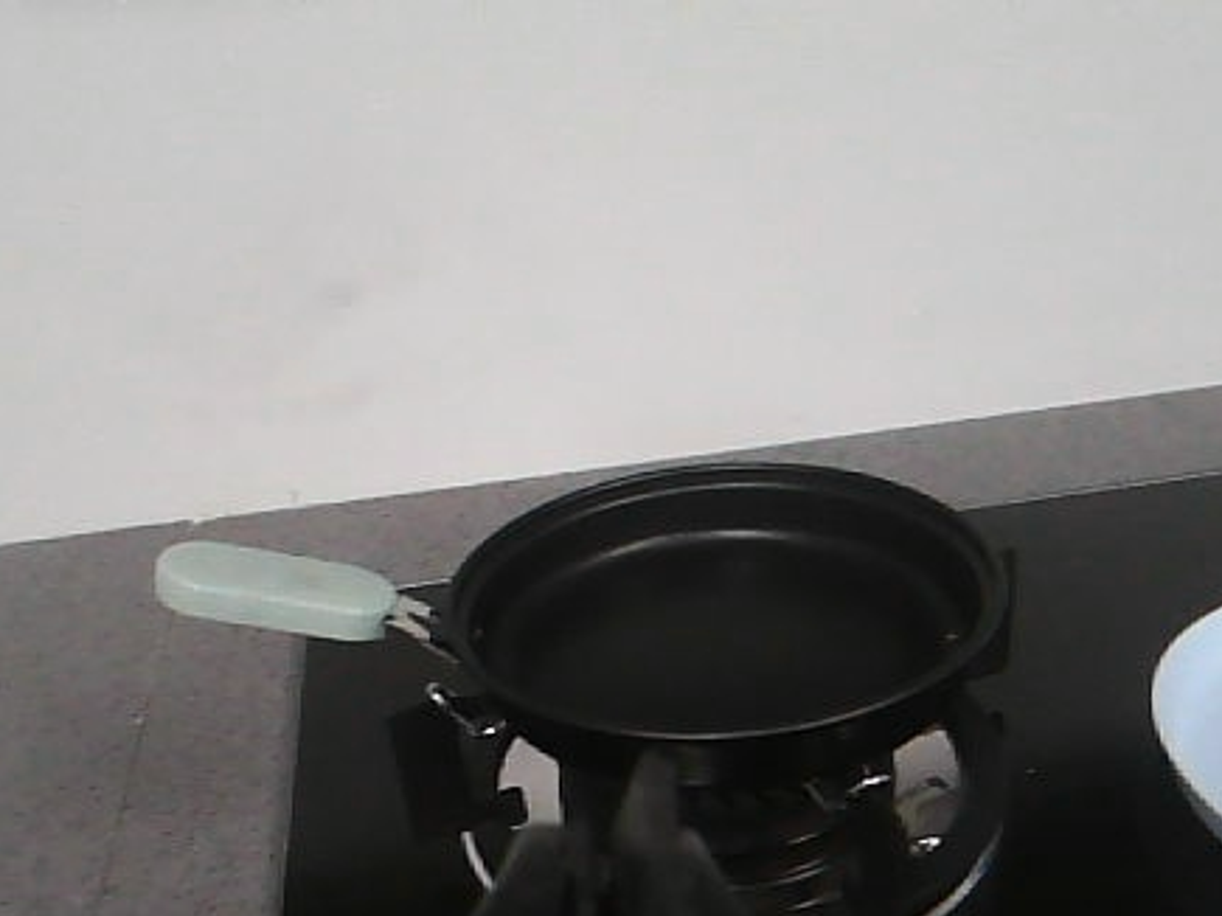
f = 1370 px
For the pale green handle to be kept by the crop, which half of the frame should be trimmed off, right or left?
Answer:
Right
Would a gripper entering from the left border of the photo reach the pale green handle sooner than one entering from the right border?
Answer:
Yes
